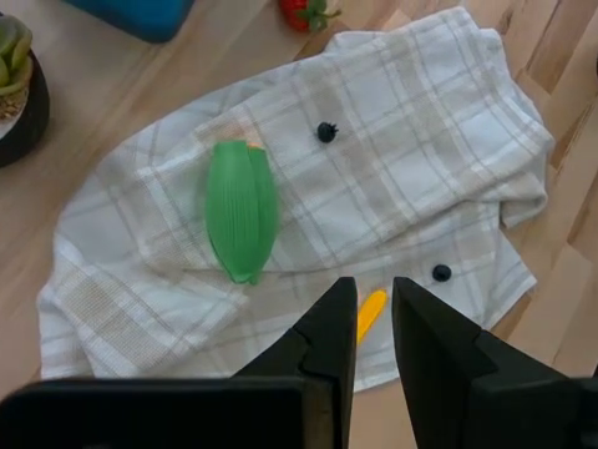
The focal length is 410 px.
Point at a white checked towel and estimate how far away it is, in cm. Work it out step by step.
Location: (416, 137)
Endpoints: (54, 243), (548, 153)
Size in the image = √((548 − 54)² + (243 − 153)²) = 502 px
Real size ≈ 38.3 cm
Depth = focal length × real size / size in the image = 410 × 38.3 / 502 = 31.3 cm
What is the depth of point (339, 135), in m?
0.310
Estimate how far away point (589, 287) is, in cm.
40.4
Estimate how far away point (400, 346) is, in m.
0.095
